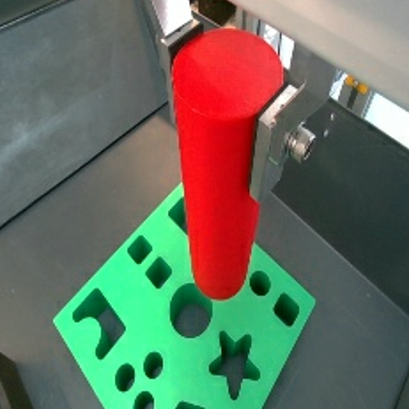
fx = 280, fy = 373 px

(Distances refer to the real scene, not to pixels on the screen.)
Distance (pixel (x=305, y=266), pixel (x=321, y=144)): 0.138 metres.
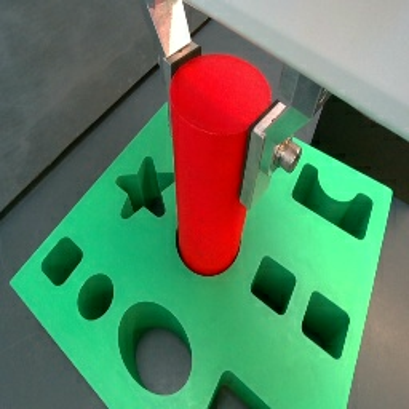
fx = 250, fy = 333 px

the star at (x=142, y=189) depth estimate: 0.236 metres.
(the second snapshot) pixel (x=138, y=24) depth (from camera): 0.376 metres.
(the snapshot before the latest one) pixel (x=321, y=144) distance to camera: 0.382 metres.
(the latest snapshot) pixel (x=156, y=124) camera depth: 0.250 metres.
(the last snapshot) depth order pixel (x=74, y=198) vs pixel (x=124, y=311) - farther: Pixel (x=74, y=198).
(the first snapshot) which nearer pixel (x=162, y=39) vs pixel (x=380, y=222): Pixel (x=162, y=39).
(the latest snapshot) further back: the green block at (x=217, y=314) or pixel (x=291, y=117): The green block at (x=217, y=314).
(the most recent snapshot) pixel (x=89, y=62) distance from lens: 0.334 metres.
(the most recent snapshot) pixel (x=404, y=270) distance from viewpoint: 0.236 metres.
